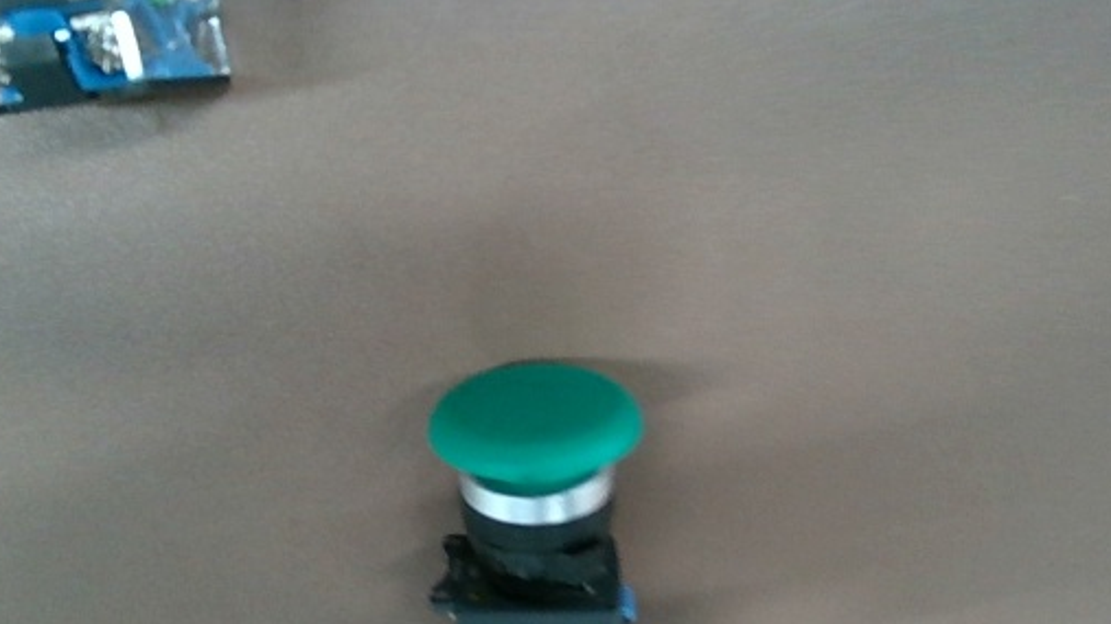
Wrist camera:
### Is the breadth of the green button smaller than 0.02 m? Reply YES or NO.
NO.

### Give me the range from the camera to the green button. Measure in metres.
0.150 m.

